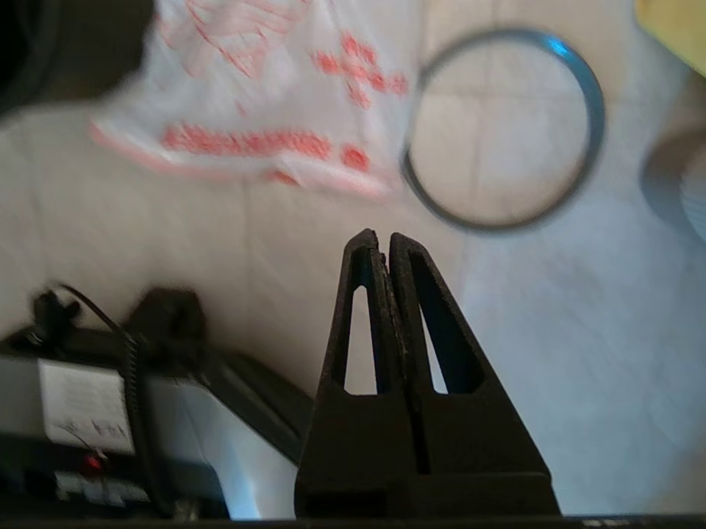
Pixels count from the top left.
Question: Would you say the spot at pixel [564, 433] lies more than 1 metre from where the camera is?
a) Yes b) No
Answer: b

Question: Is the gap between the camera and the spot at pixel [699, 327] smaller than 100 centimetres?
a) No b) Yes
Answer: b

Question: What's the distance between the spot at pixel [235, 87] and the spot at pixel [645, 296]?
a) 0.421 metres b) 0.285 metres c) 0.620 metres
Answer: c

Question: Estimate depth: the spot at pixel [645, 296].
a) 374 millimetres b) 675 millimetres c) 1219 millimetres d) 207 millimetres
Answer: b

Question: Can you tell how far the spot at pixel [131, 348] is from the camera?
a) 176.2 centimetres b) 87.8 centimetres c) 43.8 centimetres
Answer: c

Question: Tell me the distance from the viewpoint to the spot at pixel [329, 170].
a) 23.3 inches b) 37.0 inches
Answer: a

